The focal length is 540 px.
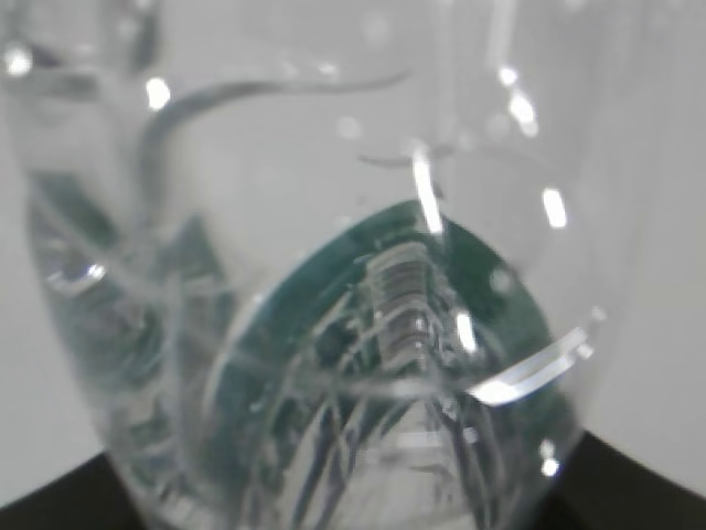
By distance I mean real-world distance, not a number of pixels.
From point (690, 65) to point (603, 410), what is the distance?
0.648 feet

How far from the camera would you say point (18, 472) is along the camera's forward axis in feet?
1.130

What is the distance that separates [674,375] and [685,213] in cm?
8.6

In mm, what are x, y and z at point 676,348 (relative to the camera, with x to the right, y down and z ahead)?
(168, 54, 286)

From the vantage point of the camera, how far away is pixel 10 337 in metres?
0.327

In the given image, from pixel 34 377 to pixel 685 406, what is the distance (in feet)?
1.243

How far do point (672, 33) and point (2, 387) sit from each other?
0.448 metres

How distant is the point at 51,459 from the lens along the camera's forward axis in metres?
0.368

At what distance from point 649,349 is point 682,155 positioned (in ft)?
0.354

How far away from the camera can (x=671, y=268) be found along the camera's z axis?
294mm

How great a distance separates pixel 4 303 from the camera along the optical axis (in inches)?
12.66

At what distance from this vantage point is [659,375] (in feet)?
0.944

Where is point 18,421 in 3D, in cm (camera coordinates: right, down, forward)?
(-21.0, 11.0, 34.0)

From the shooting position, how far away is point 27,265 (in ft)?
1.081

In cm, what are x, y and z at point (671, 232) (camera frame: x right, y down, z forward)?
(17.2, -0.7, 29.7)

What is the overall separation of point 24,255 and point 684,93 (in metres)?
0.393

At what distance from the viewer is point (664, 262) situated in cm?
29.7

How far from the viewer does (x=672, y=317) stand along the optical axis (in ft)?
0.949
